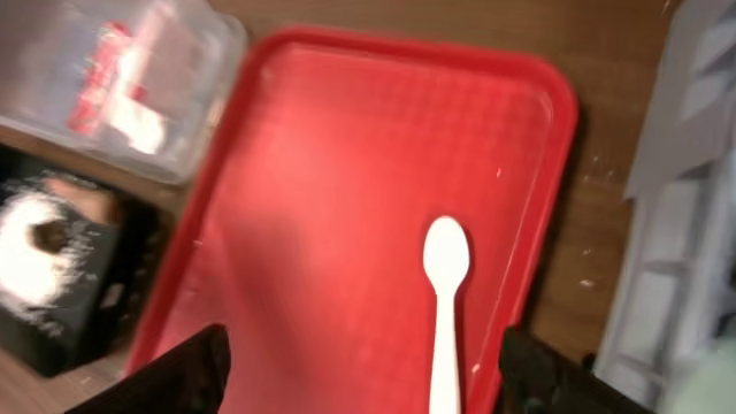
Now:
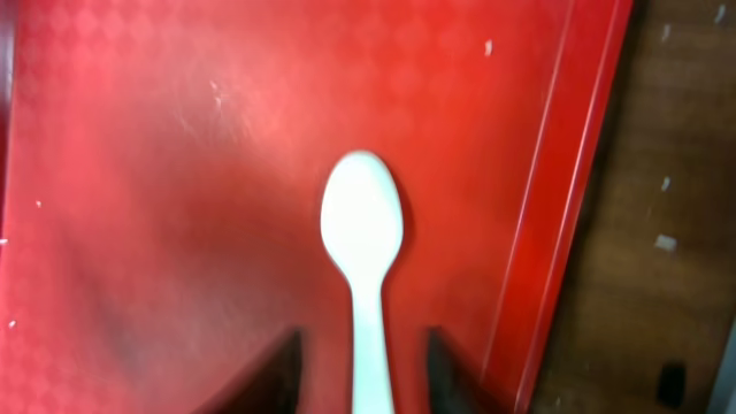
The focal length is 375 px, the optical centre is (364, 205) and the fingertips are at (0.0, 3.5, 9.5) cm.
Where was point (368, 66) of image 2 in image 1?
[441, 174]
